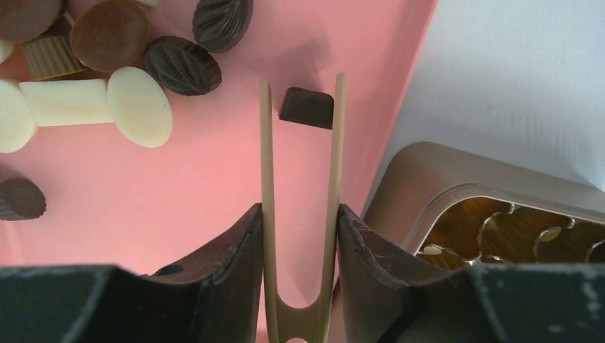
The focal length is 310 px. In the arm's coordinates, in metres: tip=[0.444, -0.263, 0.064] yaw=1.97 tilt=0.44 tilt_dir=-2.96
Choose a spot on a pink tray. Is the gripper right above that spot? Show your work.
Pink tray: pixel (178, 207)
Going straight down, the gripper lands at: (293, 168)
Offset right in the picture ≈ -0.074 m
Offset up in the picture ≈ -0.024 m
Picture right, in the arm's axes = (cos(yaw), sin(yaw)) = (cos(1.97), sin(1.97)) = (-0.389, 0.921)
Picture up, in the arm's axes = (-sin(yaw), cos(yaw)) = (-0.921, -0.389)
Move = offset right × picture right + offset up × picture up = -0.074 × (-0.389, 0.921) + (-0.024) × (-0.921, -0.389) = (0.051, -0.059) m
Target = tip + move = (0.444, -0.263) + (0.051, -0.059) = (0.495, -0.322) m
Length of the move = √(0.051² + (-0.059)²) = 0.078 m
Lined up (within 0.02 m)? 0.078 ≥ 0.02, so no
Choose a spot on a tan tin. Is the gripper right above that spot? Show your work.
Tan tin: pixel (442, 179)
Going straight down, the gripper lands at: (293, 168)
Offset right in the picture ≈ 0.073 m
Offset up in the picture ≈ 0.011 m (measured parallel to the ground, though from here the point appears below the landing spot)
Picture right, in the arm's axes = (cos(yaw), sin(yaw)) = (cos(1.97), sin(1.97)) = (-0.389, 0.921)
Picture up, in the arm's axes = (-sin(yaw), cos(yaw)) = (-0.921, -0.389)
Move = offset right × picture right + offset up × picture up = 0.073 × (-0.389, 0.921) + 0.011 × (-0.921, -0.389) = (-0.039, 0.063) m
Target = tip + move = (0.444, -0.263) + (-0.039, 0.063) = (0.405, -0.200) m
Length of the move = √((-0.039)² + 0.063²) = 0.074 m
Lined up (within 0.02 m)? 0.074 ≥ 0.02, so no
